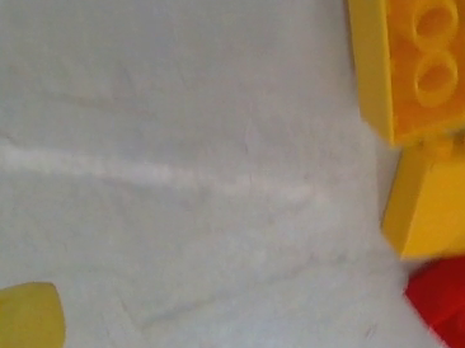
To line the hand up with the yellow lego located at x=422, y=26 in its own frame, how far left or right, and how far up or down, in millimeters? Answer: right: 39 mm; up: 38 mm
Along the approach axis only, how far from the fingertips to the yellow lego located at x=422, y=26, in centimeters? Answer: 5.8 cm
